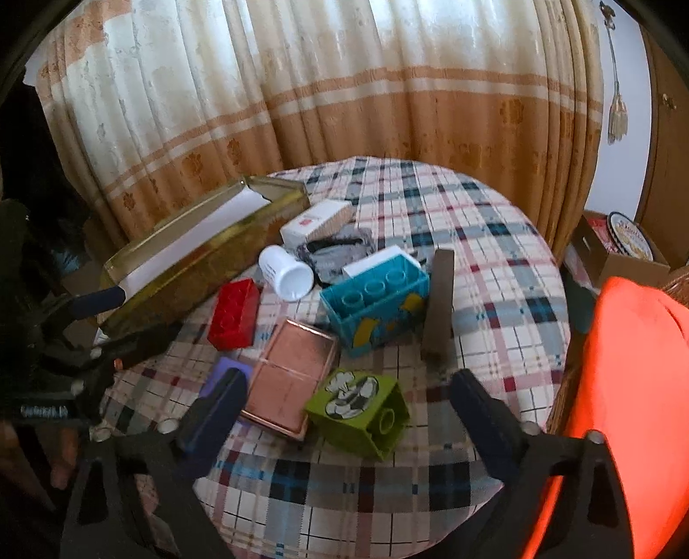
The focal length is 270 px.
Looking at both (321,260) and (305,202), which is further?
(305,202)

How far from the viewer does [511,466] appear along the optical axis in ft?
0.165

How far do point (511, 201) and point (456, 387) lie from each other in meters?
0.829

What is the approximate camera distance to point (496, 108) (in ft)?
1.730

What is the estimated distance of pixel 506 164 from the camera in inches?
24.70

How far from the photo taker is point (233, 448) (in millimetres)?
130

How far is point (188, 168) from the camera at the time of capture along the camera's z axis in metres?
0.705

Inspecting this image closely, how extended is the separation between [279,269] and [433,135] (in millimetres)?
579

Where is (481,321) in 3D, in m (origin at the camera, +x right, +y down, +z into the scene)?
(0.094, 0.027, 0.164)

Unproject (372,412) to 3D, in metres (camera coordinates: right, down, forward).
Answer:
(0.012, 0.057, 0.104)

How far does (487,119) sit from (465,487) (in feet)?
2.529

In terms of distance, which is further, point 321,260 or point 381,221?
point 381,221

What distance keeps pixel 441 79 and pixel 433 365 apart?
69.9 centimetres

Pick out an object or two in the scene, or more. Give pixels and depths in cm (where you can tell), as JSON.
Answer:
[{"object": "orange cloth", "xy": [627, 388]}, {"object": "dark brown bar", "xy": [438, 301], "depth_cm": 16.6}, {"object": "cardboard box", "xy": [622, 258]}]

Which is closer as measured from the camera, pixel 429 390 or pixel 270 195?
pixel 429 390

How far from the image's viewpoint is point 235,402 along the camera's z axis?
85 millimetres

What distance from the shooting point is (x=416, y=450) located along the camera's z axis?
112mm

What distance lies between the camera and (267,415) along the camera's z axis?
0.416 feet
